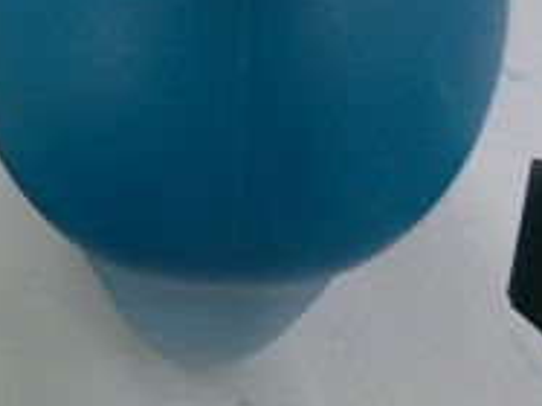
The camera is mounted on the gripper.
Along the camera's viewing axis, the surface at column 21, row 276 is 0.199 m out.
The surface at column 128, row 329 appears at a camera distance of 0.200 m.
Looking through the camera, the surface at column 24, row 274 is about 0.200 m away.
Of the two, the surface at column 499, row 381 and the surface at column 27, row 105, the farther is the surface at column 499, row 381.
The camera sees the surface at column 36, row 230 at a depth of 0.204 m.
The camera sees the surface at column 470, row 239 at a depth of 0.222 m.
